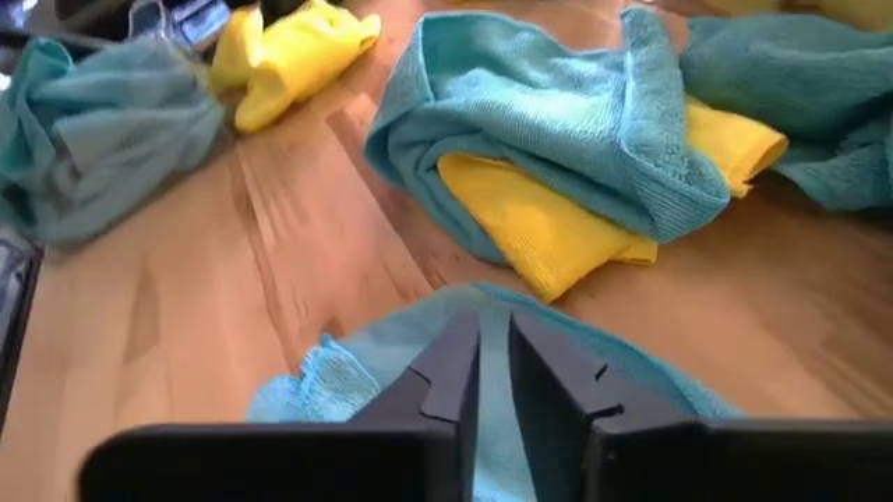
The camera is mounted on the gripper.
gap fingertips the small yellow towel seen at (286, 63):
39.1cm
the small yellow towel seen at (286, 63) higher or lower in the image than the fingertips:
higher
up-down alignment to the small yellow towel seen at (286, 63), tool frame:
up: 7.3cm
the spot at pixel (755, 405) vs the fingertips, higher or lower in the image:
lower
